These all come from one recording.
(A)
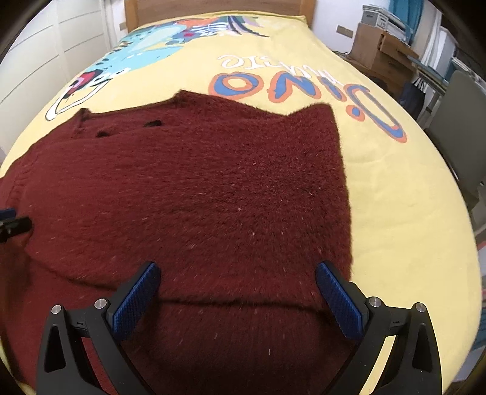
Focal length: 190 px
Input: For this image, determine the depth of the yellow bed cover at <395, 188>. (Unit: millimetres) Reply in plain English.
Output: Somewhere near 158 millimeters.
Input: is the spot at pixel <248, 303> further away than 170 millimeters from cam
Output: no
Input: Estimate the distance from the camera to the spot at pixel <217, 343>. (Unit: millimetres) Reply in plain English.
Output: 92 millimeters or so.
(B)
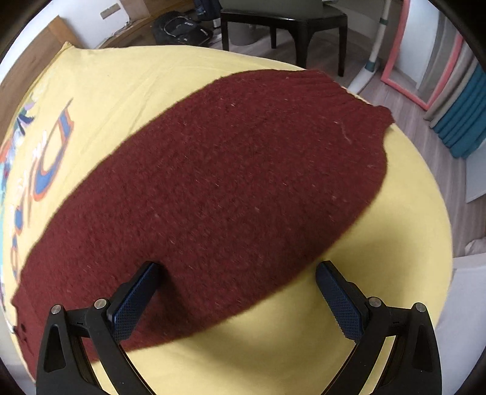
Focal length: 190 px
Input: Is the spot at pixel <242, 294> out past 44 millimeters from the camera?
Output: yes
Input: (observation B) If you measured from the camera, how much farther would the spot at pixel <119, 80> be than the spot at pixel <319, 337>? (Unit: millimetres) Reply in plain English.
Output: Estimated 109 millimeters.
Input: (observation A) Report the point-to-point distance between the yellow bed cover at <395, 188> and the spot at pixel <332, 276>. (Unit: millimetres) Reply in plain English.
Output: ~156 millimeters
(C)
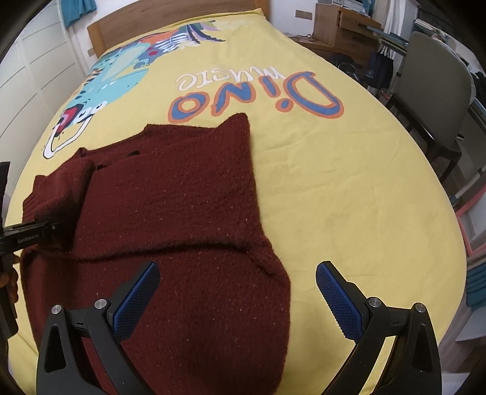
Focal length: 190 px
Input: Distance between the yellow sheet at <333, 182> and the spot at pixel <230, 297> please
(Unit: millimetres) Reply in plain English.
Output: About 193 millimeters, straight-line.
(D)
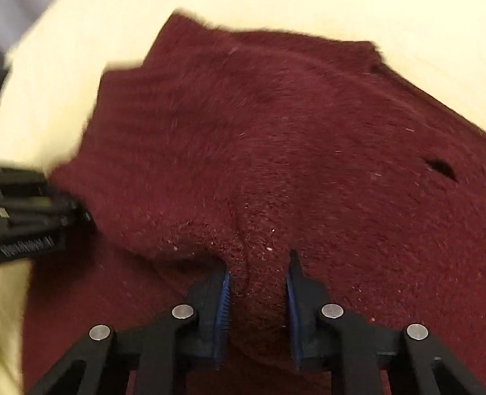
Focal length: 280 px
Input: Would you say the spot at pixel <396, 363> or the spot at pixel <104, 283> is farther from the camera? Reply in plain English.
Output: My answer is the spot at pixel <104, 283>.
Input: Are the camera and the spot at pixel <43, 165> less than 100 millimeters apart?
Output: no
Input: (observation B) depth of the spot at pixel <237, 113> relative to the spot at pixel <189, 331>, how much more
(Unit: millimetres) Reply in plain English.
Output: The spot at pixel <237, 113> sits 32 millimeters further back.
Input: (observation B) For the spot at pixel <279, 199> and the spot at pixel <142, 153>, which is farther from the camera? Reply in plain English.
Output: The spot at pixel <142, 153> is further away.
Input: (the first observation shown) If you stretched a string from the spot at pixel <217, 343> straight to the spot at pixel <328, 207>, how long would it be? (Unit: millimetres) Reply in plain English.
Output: Straight line: 115 millimeters.
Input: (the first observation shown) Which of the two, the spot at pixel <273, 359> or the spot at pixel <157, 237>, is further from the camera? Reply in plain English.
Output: The spot at pixel <157, 237> lies farther out.
